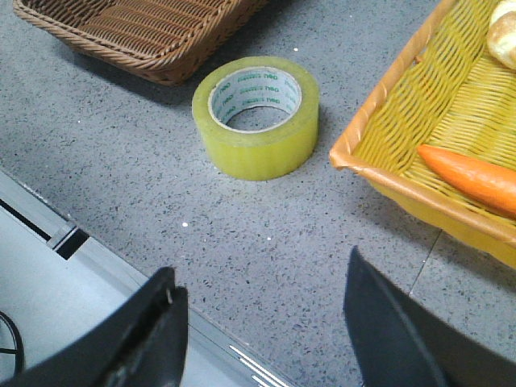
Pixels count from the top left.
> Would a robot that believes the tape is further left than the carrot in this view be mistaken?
no
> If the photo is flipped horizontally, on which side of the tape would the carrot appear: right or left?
left
